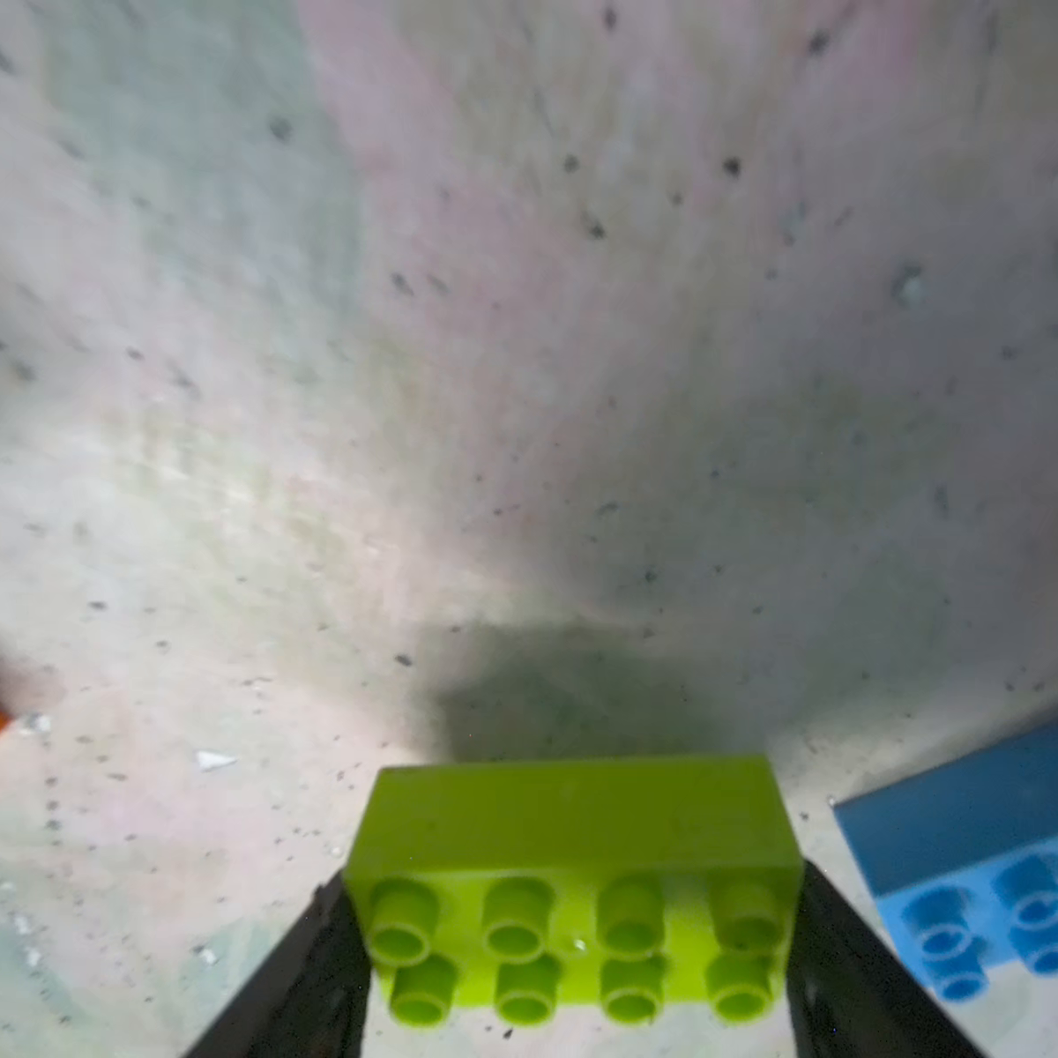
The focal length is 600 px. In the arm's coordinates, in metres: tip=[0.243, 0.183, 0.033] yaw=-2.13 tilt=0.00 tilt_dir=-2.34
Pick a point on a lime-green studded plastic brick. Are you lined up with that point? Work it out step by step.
Lime-green studded plastic brick: at (576, 816)
Going straight down, the gripper lands at: (563, 885)
Error right in the picture ≈ 0.002 m
Error up in the picture ≈ 0.019 m
Picture right, in the arm's axes = (cos(yaw), sin(yaw)) = (cos(-2.13), sin(-2.13)) = (-0.531, -0.848)
Picture up, in the arm's axes = (-sin(yaw), cos(yaw)) = (0.848, -0.531)
Move = error right × picture right + error up × picture up = 0.002 × (-0.531, -0.848) + 0.019 × (0.848, -0.531) = (0.015, -0.012) m
Target = tip + move = (0.243, 0.183) + (0.015, -0.012) = (0.258, 0.171) m
Distance to move = √(0.015² + (-0.012)²) = 0.019 m
Lined up (within 0.02 m)? 0.019 < 0.02, so yes
